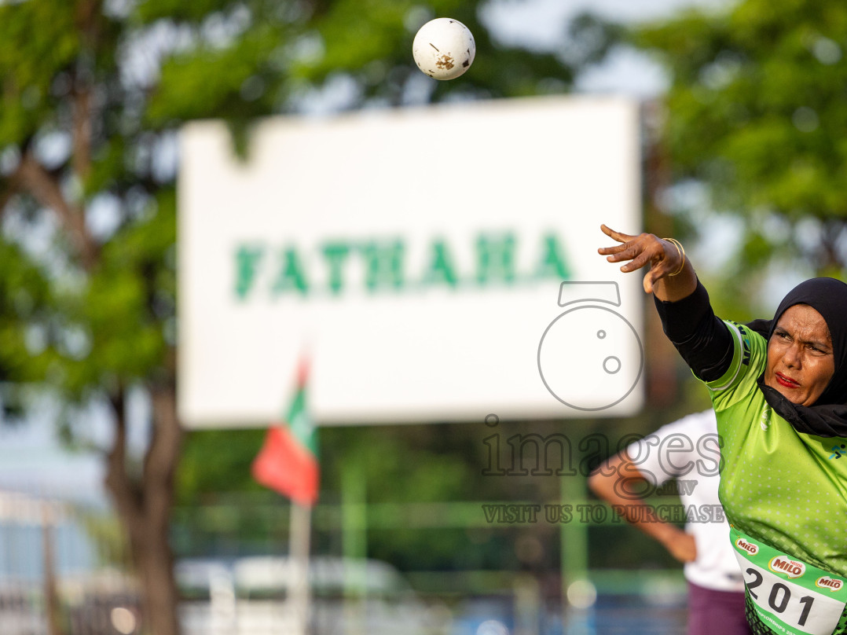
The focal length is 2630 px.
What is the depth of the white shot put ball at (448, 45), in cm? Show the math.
Opposite edges: (412, 48), (475, 48)
Actual size ≈ 28.5 cm
Apparent size = 475 − 412 = 63 px
Depth = focal length × actual size ÷ apparent size = 2630 × 28.5 ÷ 63 = 1189.8 cm
